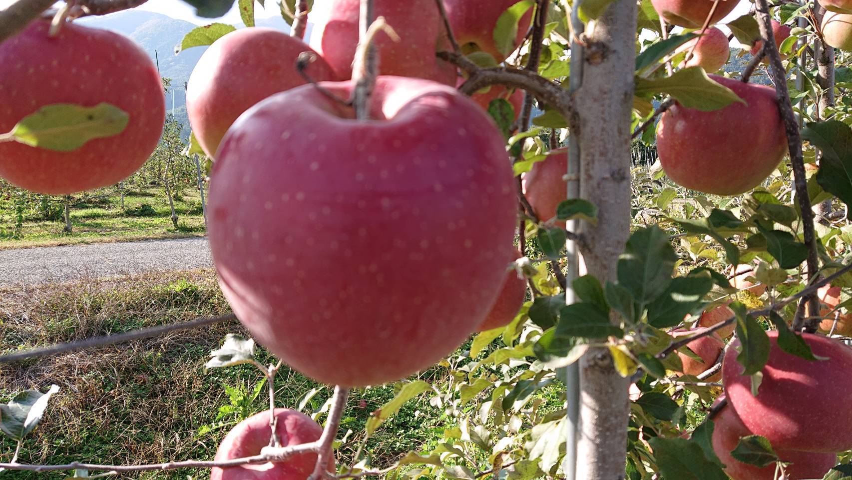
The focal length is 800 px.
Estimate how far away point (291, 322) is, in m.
0.247
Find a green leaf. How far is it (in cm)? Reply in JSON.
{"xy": [68, 125], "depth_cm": 28.8}
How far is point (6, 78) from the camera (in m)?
0.323
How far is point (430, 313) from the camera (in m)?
0.245
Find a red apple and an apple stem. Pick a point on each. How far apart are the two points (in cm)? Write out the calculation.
Red apple: pixel (362, 228), depth ≈ 23.0 cm
Apple stem: pixel (367, 62), depth ≈ 24.1 cm
Difference in the image plane ≈ 5.0 cm
Depth difference = 24.1 - 23.0 = 1.1 cm
Straight-line distance = sqrt(difference in the image plane^2 + depth difference^2) = sqrt(5.0^2 + 1.1^2) = 5.1 cm
